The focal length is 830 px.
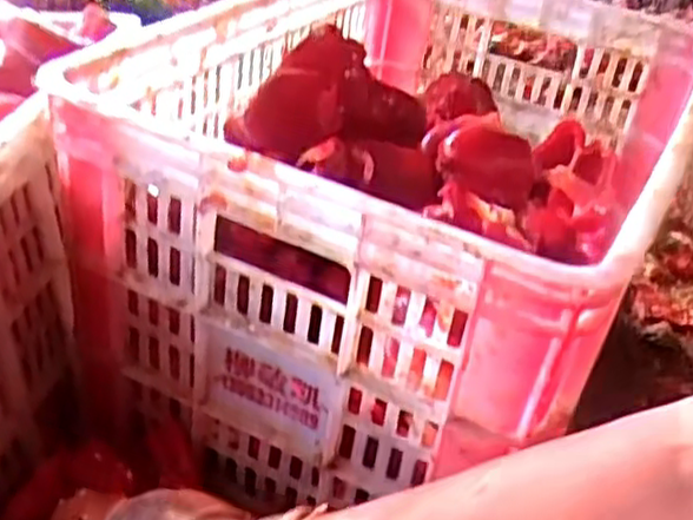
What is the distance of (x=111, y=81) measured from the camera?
0.550 m

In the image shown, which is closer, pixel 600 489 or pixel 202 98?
pixel 600 489

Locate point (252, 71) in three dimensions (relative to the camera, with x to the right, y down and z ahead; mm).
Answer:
(-78, -157, 712)

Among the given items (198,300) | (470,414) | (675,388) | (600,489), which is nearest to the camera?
(600,489)

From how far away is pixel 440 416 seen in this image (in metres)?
0.465

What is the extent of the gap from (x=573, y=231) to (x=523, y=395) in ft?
0.803

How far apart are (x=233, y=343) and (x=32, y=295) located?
0.174m

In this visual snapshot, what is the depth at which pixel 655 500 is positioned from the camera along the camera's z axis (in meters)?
0.305

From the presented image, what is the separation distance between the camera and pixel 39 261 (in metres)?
0.606

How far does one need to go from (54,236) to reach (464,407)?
33.3cm

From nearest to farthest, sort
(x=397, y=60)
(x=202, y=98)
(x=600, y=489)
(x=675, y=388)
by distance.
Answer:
1. (x=600, y=489)
2. (x=202, y=98)
3. (x=675, y=388)
4. (x=397, y=60)

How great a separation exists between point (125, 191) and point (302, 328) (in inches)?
5.29

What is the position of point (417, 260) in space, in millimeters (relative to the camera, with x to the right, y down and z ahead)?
(36, 0, 420)

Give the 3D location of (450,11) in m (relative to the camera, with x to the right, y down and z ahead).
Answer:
(0.120, -0.282, 0.971)

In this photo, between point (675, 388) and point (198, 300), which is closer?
point (198, 300)

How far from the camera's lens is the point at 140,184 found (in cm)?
49.8

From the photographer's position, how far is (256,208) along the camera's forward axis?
460 millimetres

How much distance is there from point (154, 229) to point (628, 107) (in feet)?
1.920

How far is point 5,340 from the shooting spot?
0.567 meters

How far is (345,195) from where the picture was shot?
1.402ft

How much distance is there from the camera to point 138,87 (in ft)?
1.900

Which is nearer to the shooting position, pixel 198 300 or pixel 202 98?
pixel 198 300

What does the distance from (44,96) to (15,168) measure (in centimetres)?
8.3
